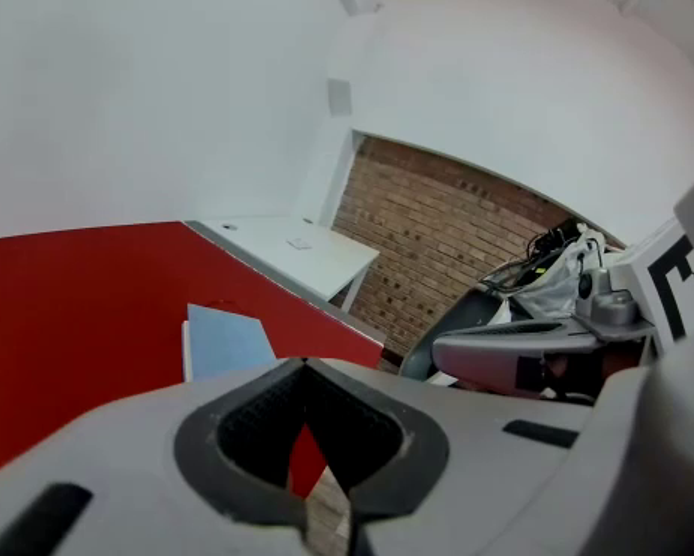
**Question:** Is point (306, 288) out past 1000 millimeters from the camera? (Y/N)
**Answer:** N

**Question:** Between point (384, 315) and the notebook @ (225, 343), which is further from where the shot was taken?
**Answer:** point (384, 315)

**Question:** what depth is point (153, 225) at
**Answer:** 553 millimeters

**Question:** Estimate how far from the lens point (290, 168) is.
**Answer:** 1117 millimeters

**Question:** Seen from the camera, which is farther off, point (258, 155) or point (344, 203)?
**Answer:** point (344, 203)

